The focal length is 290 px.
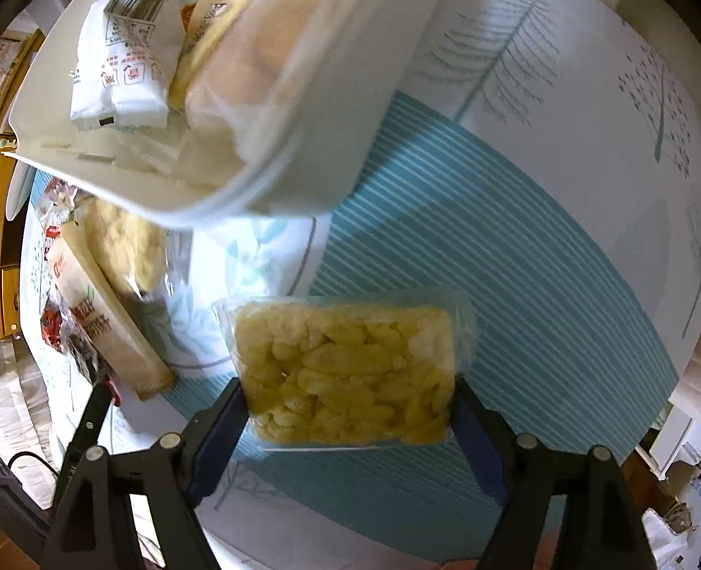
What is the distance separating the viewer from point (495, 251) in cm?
11.5

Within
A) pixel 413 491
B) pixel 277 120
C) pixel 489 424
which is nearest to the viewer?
pixel 277 120

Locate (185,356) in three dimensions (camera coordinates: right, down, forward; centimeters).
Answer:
(-9.8, 4.1, 15.0)

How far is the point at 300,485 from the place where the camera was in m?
0.149

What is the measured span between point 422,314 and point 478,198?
0.058m

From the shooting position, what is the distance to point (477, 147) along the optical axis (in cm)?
11.0

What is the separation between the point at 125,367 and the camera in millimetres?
139

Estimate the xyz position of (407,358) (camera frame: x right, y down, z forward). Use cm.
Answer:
(2.0, 2.5, 9.8)

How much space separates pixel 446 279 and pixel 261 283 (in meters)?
0.085

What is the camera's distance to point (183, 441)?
0.219 feet

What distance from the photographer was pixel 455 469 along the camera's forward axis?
130 millimetres

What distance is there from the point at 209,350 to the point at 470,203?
0.151 m

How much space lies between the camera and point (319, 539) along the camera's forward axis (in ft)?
0.512

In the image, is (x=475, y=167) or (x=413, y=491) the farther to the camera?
(x=413, y=491)

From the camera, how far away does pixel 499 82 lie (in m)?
0.102

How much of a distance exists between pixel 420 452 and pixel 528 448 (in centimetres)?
8.2

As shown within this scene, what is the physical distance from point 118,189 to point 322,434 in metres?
0.105

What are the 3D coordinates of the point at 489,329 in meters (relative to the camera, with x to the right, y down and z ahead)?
(0.062, 0.019, 0.119)

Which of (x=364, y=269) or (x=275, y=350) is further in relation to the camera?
(x=364, y=269)

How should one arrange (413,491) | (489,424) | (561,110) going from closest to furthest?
1. (489,424)
2. (561,110)
3. (413,491)

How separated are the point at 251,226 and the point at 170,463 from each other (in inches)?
4.20

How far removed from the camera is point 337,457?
0.141 m

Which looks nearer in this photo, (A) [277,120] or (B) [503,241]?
(A) [277,120]
